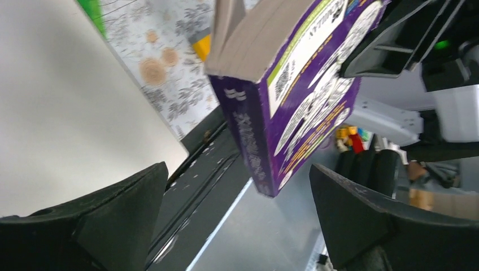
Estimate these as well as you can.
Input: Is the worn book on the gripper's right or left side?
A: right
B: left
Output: A: right
